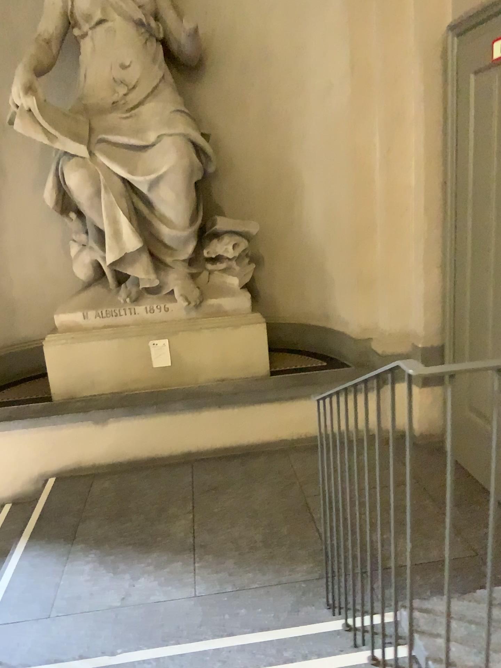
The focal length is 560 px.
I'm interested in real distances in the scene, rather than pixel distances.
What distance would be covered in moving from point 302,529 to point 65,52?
364cm

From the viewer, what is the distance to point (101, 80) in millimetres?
3979

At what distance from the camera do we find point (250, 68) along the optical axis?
4555 mm

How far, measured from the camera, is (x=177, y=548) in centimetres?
308

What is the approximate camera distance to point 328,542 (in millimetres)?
2348

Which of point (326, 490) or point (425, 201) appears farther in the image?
point (425, 201)

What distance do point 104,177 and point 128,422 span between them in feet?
5.54

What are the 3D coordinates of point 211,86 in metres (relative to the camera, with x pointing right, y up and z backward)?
(-0.35, 2.16, -4.89)

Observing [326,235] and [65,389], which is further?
[326,235]

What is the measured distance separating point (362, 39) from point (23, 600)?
12.9 ft

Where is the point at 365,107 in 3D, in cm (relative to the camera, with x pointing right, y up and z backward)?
(79, 156, -385)

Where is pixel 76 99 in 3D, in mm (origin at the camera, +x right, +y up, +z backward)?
(-1269, 1680, -4016)

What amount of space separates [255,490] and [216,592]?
3.13ft

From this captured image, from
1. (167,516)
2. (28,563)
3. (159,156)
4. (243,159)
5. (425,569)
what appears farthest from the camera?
(243,159)

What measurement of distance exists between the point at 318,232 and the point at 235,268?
0.77 m

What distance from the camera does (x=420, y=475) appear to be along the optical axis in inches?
143

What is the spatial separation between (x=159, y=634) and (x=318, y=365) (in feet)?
8.30

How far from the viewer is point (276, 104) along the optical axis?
449cm

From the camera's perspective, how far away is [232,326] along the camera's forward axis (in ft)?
13.6

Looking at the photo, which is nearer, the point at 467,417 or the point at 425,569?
the point at 425,569

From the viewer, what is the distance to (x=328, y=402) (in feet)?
6.79

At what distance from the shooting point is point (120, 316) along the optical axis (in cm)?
410

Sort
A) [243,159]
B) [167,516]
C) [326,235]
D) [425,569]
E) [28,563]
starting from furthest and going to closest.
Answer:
[243,159] → [326,235] → [167,516] → [28,563] → [425,569]
